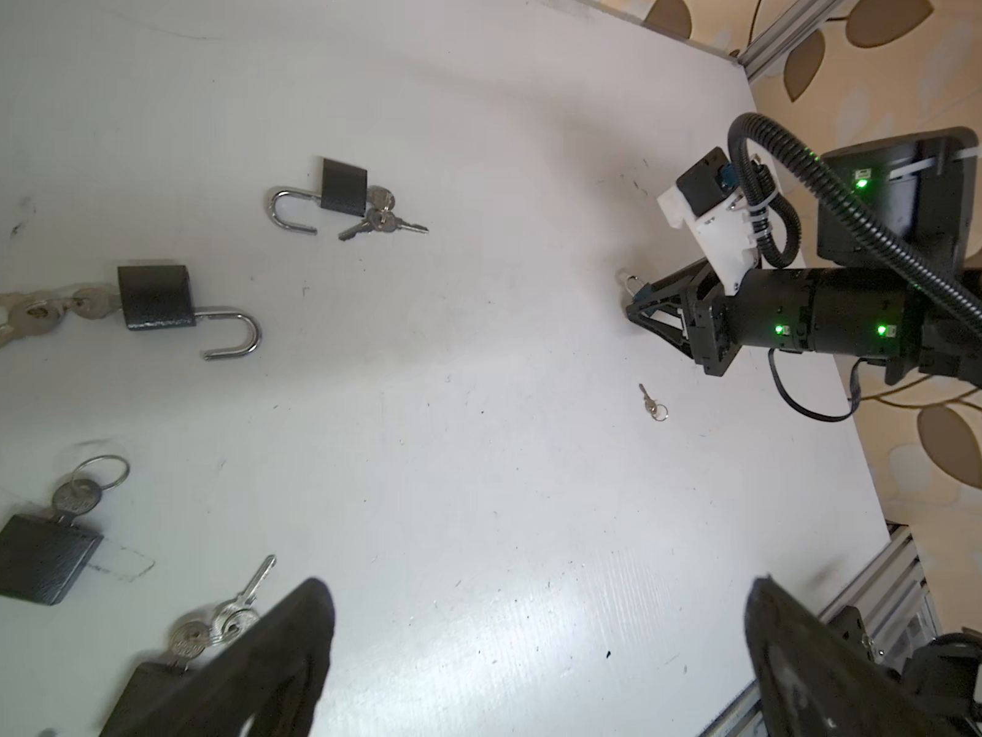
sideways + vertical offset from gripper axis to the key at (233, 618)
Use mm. Left: 161 mm, down: 120 mm
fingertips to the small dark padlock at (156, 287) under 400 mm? Yes
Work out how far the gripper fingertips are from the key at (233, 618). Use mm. About 216 mm
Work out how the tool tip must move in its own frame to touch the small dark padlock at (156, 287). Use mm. Left: 206 mm, up: 25 mm, forward: 157 mm
